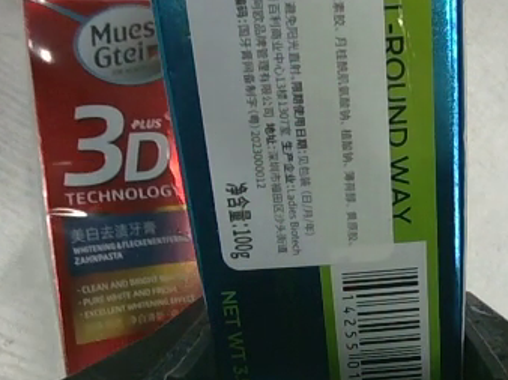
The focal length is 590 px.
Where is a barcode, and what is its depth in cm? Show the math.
Position in the image: (382, 320)
Edges: (337, 348), (428, 341)
Size in pixels = √((428 − 337)² + (348 − 341)²) = 91 px
Actual size ≈ 1.7 cm
Depth = focal length × actual size / size in pixels = 590 × 1.7 / 91 = 11.0 cm
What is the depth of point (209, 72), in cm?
9.2
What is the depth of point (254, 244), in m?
0.102
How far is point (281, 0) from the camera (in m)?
0.088
